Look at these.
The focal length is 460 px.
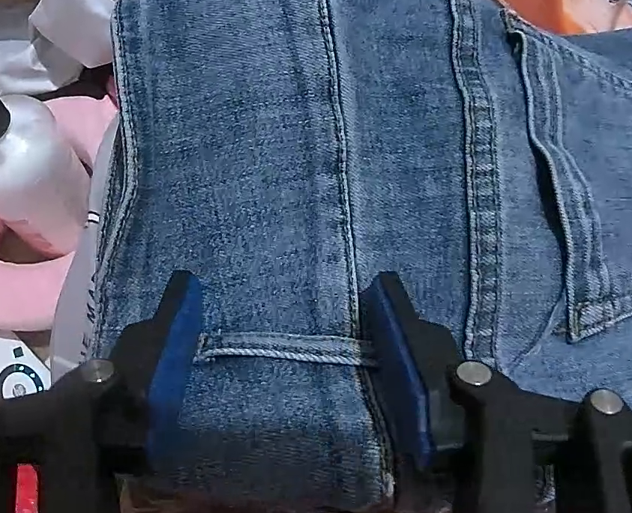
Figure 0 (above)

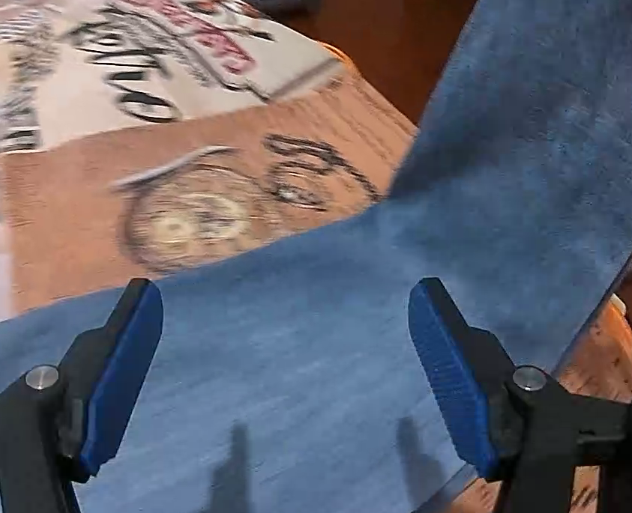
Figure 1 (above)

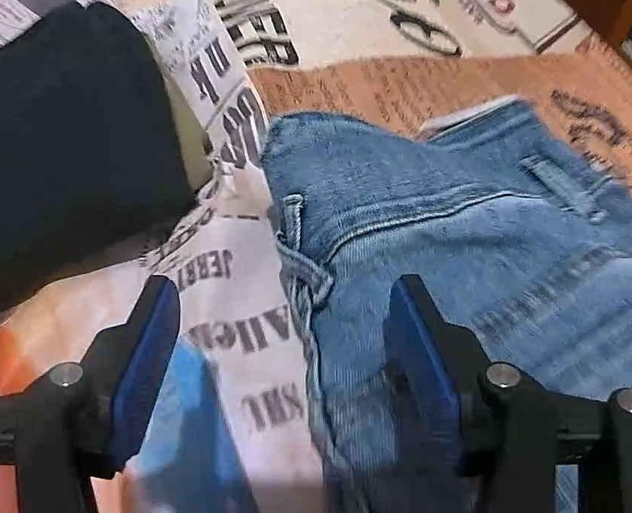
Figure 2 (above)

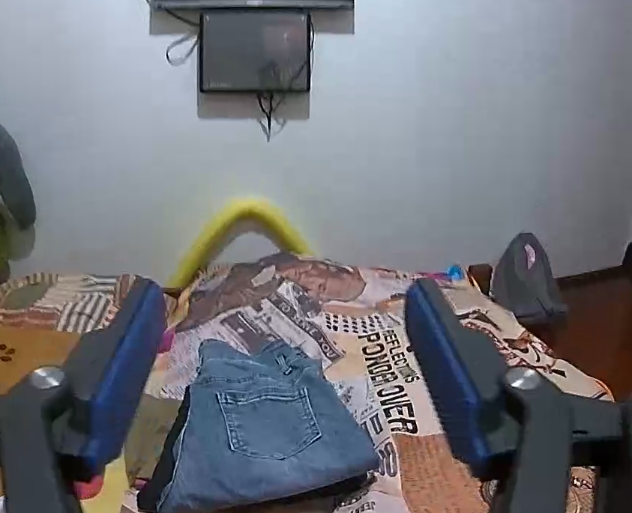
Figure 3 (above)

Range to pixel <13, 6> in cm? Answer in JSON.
{"result_cm": 128.7}
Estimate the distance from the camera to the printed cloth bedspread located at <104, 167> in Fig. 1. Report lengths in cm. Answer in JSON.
{"result_cm": 36.6}
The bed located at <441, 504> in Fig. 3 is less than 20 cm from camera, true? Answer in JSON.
{"result": false}
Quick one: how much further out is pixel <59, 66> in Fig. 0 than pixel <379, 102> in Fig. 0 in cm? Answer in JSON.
{"result_cm": 18.9}
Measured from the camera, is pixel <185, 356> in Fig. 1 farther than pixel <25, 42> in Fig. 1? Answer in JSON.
{"result": false}
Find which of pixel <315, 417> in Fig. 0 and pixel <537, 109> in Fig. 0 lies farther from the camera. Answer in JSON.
{"result": "pixel <537, 109> in Fig. 0"}
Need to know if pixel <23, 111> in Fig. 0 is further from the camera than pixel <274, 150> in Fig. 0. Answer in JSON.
{"result": true}
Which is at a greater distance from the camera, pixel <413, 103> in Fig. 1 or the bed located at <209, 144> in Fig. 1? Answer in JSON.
{"result": "pixel <413, 103> in Fig. 1"}
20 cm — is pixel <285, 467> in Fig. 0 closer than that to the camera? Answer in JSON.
{"result": true}
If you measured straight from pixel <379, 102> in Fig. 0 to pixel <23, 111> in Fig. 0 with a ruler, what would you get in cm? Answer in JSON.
{"result_cm": 20.6}
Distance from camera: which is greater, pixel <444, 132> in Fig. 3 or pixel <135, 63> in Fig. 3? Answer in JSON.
{"result": "pixel <444, 132> in Fig. 3"}
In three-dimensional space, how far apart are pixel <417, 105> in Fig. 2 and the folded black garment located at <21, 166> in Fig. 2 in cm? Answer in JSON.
{"result_cm": 25.5}
